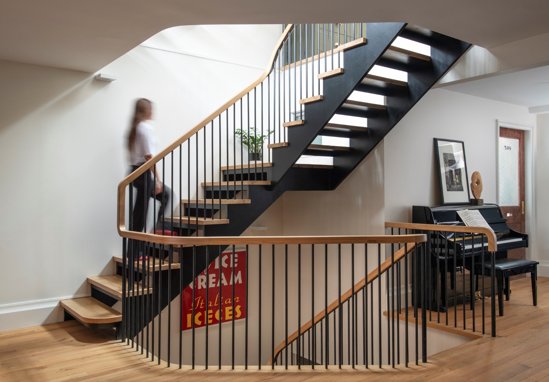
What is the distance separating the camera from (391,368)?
9.57ft

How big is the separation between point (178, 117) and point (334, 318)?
10.0ft

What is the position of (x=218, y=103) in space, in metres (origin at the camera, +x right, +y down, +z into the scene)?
(-0.73, -1.14, 5.40)

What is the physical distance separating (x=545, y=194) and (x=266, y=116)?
15.2ft

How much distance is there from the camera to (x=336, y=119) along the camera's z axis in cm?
532

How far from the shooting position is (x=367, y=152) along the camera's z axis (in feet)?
15.1

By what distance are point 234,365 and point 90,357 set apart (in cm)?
116

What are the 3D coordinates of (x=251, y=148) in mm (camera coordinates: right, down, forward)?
(-306, -552, 5406)

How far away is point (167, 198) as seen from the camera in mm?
4465

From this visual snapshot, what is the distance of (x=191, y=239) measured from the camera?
111 inches

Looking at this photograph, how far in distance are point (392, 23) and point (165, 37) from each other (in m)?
2.84

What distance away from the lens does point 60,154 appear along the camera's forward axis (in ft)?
13.9

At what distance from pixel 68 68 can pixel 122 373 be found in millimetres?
3082

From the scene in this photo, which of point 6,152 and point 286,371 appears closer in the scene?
point 286,371

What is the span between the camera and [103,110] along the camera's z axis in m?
4.52

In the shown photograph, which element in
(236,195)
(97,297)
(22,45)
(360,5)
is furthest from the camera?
(236,195)

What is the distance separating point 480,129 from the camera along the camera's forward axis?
19.2ft

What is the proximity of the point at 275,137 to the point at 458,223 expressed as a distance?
243 centimetres

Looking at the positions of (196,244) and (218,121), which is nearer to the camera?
(196,244)

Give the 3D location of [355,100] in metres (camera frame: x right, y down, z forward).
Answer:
(0.97, -1.08, 4.95)

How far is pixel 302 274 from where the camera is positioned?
18.9ft

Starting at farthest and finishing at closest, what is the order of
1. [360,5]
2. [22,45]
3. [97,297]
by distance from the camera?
[97,297]
[22,45]
[360,5]
